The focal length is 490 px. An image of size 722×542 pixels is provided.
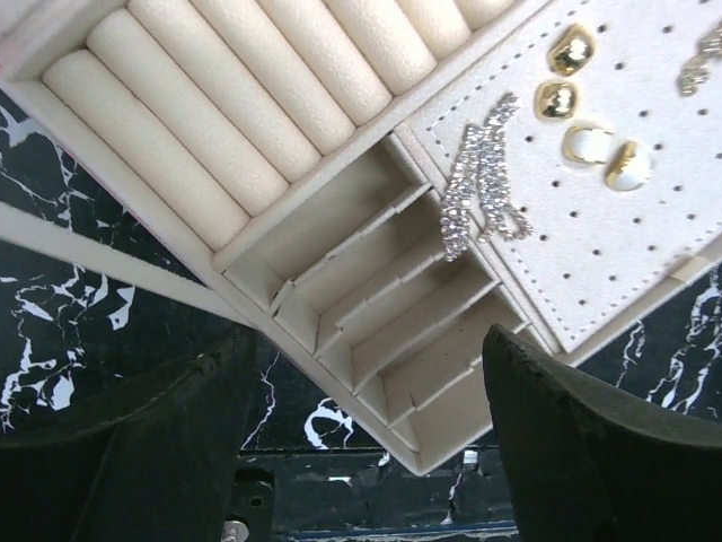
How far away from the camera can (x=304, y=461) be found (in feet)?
0.891

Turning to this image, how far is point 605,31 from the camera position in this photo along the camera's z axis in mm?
129

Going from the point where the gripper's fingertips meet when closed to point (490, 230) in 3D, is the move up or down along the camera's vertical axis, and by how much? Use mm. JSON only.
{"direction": "up", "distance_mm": 31}

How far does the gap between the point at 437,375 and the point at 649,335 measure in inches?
6.90

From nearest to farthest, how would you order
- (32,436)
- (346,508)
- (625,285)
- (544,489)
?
(32,436) → (544,489) → (625,285) → (346,508)

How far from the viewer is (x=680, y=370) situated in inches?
11.38

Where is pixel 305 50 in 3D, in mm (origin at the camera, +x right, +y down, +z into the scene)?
(-14, -56, 123)

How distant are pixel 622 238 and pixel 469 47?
7.8 cm

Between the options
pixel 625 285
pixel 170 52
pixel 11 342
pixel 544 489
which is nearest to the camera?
pixel 544 489

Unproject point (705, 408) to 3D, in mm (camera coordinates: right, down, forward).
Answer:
(224, 89, 306)

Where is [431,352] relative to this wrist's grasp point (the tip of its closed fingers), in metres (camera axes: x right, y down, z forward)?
(0.024, 0.011, 0.029)

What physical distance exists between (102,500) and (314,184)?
0.087 m

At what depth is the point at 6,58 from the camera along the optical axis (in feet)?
0.346

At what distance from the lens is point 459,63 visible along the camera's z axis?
12.6cm

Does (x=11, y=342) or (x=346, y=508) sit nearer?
(x=11, y=342)

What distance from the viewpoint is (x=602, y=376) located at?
280 millimetres

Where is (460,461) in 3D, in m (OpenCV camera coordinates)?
(0.060, 0.115, 0.290)

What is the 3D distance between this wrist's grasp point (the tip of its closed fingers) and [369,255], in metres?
0.039

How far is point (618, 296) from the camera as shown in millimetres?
159

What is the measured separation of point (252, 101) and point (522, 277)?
0.095 m

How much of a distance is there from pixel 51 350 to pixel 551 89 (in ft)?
0.740

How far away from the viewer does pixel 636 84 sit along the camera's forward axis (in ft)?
0.442

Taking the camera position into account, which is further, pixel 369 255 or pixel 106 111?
pixel 369 255

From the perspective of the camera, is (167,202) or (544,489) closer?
(544,489)

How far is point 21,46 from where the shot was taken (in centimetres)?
10.5

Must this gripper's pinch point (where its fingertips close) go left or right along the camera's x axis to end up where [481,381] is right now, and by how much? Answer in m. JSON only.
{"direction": "right", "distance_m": 0.038}
